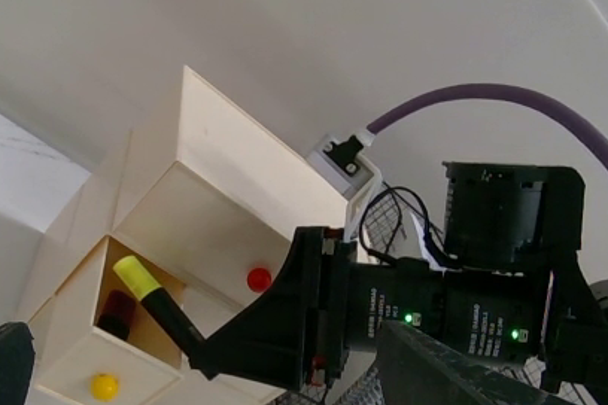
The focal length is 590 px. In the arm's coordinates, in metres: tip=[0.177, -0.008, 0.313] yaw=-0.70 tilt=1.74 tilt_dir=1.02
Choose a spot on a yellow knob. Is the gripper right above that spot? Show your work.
Yellow knob: at (105, 387)
Spot straight below the gripper: below the picture
Gap right in the picture: about 0.070 m
Gap up in the picture: about 0.149 m
Picture right, in the arm's axes = (cos(yaw), sin(yaw)) = (cos(-0.70), sin(-0.70)) = (0.765, -0.644)
Picture up, in the arm's axes = (-sin(yaw), cos(yaw)) = (0.644, 0.765)
Move = gap right * picture right + gap up * picture up = 0.070 * (0.765, -0.644) + 0.149 * (0.644, 0.765) = (0.150, 0.069) m
Goal = tip + move = (0.177, -0.008) + (0.150, 0.069) = (0.327, 0.061) m
Length of the move = sqrt(0.150^2 + 0.069^2) = 0.165 m
Lined up (within 0.02 m)? 0.165 >= 0.02, so no
